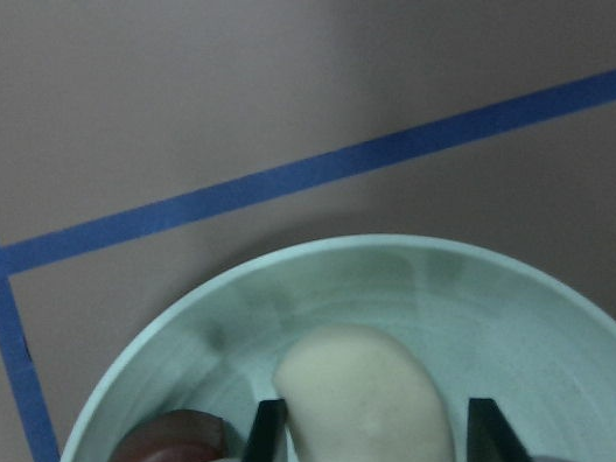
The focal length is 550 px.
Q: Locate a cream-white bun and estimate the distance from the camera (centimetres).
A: (365, 408), 15.7 cm
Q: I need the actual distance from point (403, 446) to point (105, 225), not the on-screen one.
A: Around 12.0 cm, point to point.
